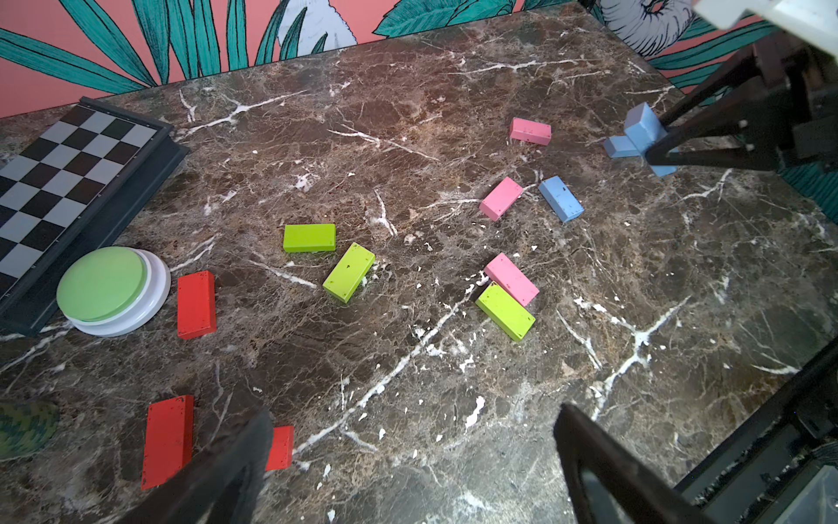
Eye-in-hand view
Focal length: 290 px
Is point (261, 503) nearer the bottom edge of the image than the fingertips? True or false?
True.
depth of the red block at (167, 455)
About 24.5 centimetres.
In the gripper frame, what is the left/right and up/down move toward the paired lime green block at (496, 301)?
9.5 centimetres to the right; 10.5 centimetres down.
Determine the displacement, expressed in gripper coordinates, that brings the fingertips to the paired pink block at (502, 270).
10.7 centimetres to the right; 8.5 centimetres down; 24.0 centimetres forward.
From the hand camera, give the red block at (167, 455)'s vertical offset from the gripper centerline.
16.4 centimetres down.
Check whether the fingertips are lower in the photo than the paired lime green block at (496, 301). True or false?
True.
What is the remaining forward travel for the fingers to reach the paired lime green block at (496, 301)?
About 21.0 centimetres.
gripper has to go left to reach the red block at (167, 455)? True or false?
True.
